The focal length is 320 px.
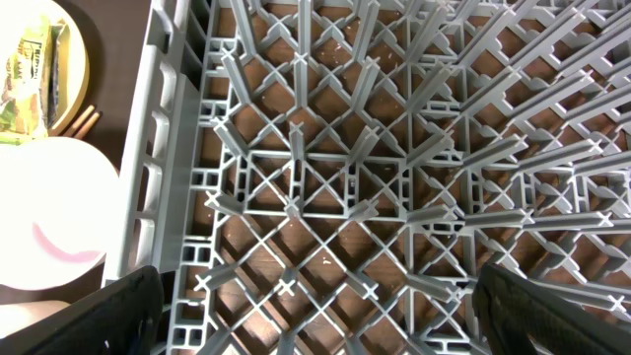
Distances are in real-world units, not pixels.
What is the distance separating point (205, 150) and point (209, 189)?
4.1cm

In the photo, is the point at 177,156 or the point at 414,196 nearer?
the point at 177,156

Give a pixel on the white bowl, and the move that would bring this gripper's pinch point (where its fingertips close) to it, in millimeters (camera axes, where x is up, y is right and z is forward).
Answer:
(49, 217), offset (-3, -237, 192)

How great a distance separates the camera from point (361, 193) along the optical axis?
0.977 ft

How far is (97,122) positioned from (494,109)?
0.394 m

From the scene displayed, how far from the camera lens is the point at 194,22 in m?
0.288

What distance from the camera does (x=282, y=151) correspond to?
297mm

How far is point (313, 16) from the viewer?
1.065ft

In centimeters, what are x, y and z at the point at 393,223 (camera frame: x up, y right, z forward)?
(-4.3, 7.5, 29.4)

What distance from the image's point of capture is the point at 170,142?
0.830ft

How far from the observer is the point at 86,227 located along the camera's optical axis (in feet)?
0.944

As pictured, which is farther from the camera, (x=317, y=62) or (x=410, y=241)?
(x=317, y=62)

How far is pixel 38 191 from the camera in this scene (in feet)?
0.923

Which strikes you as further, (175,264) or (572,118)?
(572,118)

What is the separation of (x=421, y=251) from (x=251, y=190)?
0.165 metres

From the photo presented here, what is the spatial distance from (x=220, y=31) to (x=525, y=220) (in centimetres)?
32.0

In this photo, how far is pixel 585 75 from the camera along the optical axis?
9.30 inches

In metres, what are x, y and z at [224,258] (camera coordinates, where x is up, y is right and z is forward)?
(-0.074, -0.079, 0.286)
